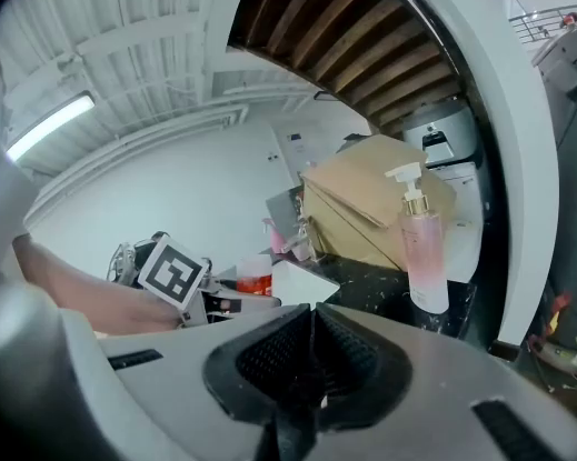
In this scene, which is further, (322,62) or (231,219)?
(231,219)

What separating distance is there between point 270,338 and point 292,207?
0.965 meters

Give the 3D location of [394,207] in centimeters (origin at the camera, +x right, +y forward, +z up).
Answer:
(25.4, 35.1, 5.4)

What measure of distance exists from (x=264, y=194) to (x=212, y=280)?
2.573 metres

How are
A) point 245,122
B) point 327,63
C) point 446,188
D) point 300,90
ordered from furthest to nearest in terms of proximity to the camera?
point 245,122, point 300,90, point 327,63, point 446,188

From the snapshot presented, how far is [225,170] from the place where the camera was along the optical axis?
2.465 meters

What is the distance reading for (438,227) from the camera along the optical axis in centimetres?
17.8

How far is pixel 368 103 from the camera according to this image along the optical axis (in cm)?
170.0

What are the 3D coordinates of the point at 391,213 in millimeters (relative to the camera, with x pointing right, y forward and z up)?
(240, 342, 37)

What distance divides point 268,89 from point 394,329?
2840 millimetres

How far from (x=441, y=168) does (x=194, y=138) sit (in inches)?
118.22

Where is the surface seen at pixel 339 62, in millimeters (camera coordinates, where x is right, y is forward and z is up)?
(453, 1166, 1694)

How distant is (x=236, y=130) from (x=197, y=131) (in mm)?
618

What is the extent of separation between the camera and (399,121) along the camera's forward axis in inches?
68.87

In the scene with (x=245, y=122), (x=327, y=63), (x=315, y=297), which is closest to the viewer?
(x=315, y=297)

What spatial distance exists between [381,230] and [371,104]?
2246 mm

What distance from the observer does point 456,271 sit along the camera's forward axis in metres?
0.363

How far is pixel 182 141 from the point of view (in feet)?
7.186

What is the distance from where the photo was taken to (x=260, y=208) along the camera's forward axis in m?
2.711

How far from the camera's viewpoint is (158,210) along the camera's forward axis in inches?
85.09

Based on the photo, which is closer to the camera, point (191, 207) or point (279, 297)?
point (279, 297)

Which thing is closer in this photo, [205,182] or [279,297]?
[279,297]

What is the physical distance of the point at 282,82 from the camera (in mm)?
1948
